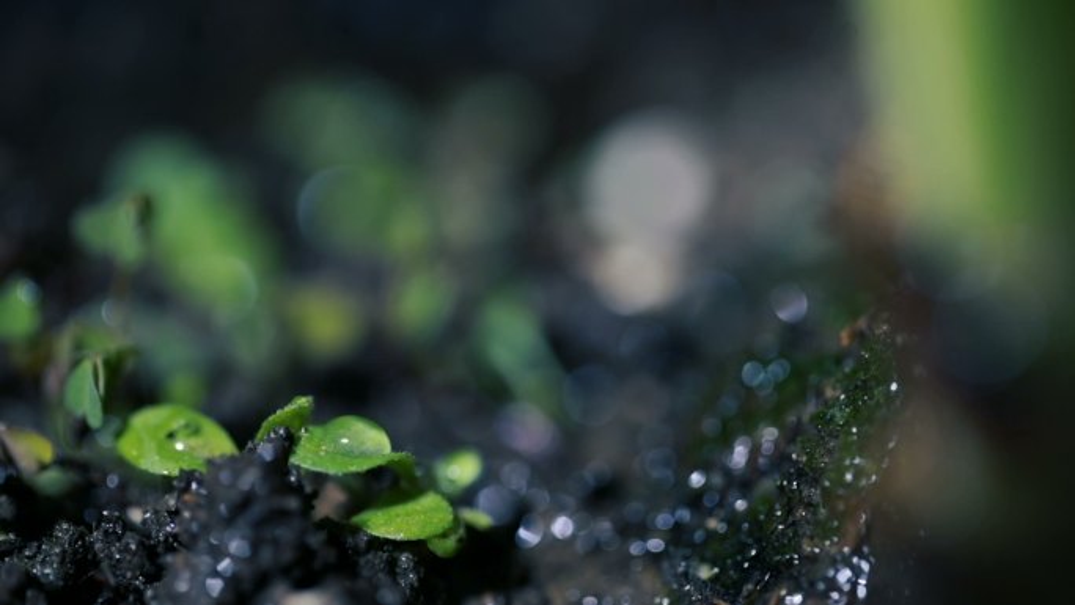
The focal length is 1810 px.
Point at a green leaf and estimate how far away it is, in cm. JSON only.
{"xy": [346, 447], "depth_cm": 10.5}
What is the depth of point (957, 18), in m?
0.12
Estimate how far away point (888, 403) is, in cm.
10.9
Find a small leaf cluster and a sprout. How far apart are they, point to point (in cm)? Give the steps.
Small leaf cluster: pixel (324, 456), depth ≈ 10.4 cm
Sprout: pixel (172, 439), depth ≈ 11.0 cm
Gap across the image ≈ 1.0 cm
Depth gap = 11.0 − 10.4 = 0.6 cm
Straight-line distance = √(gap across the image² + depth gap²) = √(1.0² + 0.6²) = 1.2 cm
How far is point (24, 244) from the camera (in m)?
0.14
